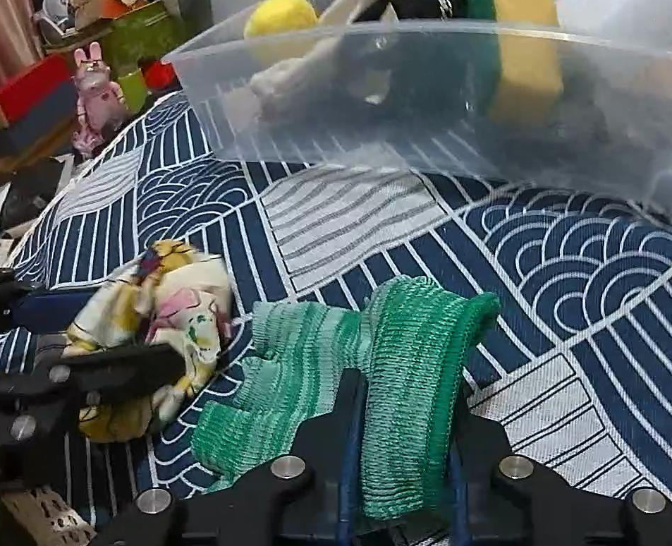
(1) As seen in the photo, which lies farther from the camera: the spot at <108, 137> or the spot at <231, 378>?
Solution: The spot at <108, 137>.
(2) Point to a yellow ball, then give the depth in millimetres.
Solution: <281, 17>, 226mm
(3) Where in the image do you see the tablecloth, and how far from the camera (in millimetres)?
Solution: <655, 306>, 123mm
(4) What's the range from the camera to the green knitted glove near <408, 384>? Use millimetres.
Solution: 100mm.
